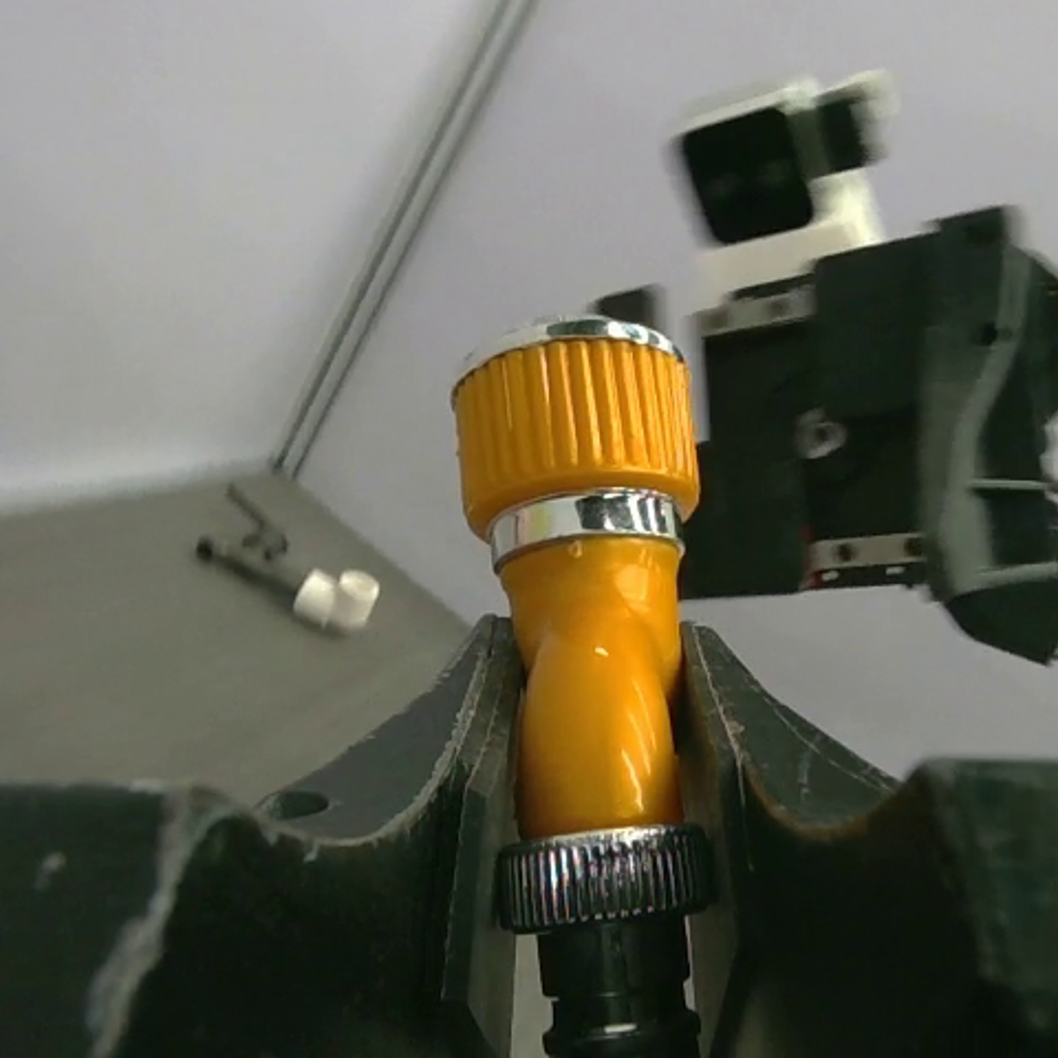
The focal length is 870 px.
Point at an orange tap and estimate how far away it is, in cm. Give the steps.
Location: (580, 479)
Edge pixels: (563, 318), (618, 824)
Size in the image = sqrt((618 - 563)**2 + (824 - 318)**2) = 509 px
True size ~ 7.1 cm
Distance = focal length * true size / size in the image = 870 * 7.1 / 509 = 12.1 cm
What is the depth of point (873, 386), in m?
0.253
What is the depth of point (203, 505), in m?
0.785
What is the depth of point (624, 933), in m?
0.096
